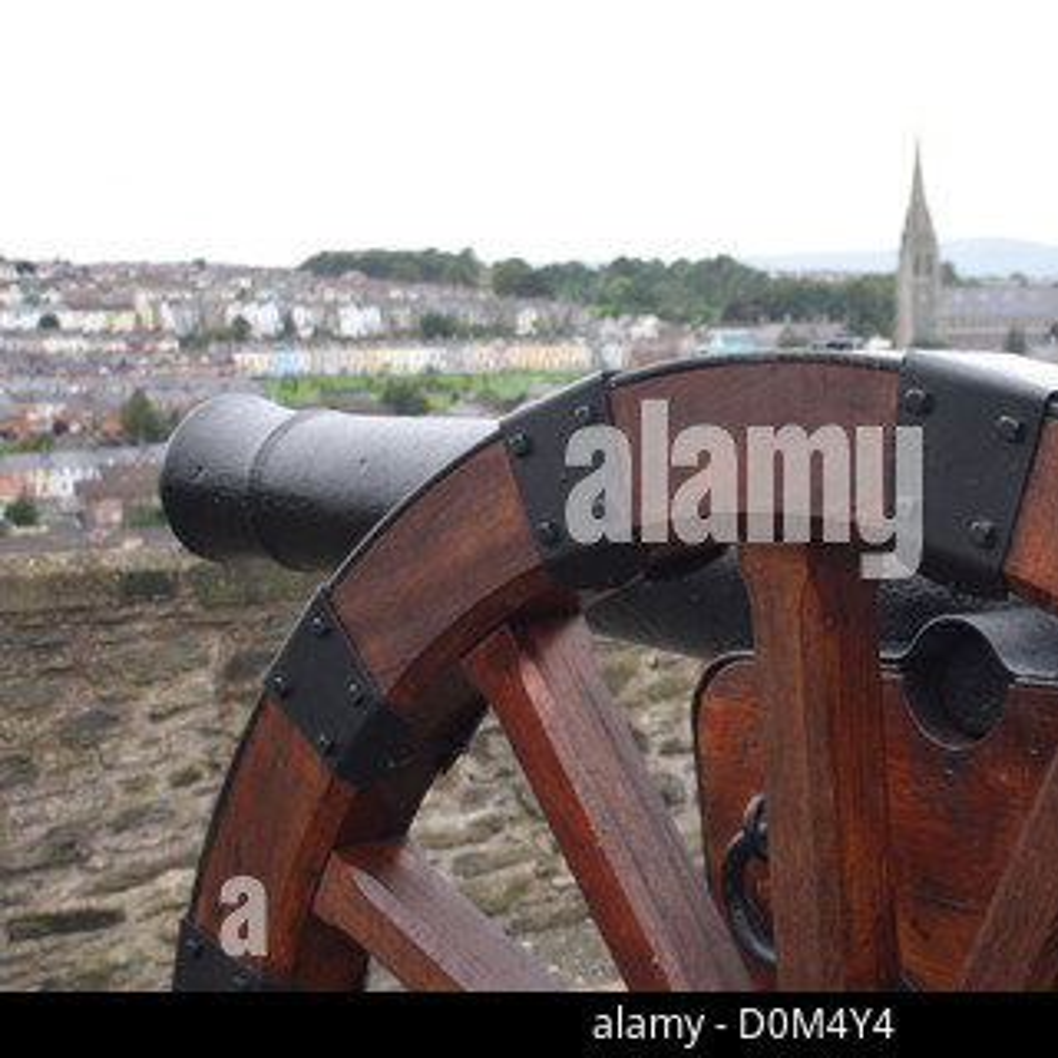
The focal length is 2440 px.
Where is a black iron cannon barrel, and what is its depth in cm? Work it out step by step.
Position in the image: (295, 477)
Opposite edges: (160, 494), (494, 431)
Size in the image = √((494 − 160)² + (494 − 431)²) = 340 px
Real size ≈ 65.0 cm
Distance = focal length × real size / size in the image = 2440 × 65.0 / 340 = 466.5 cm
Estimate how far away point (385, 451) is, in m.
4.481
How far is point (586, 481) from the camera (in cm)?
385.2
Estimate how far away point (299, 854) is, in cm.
425.5
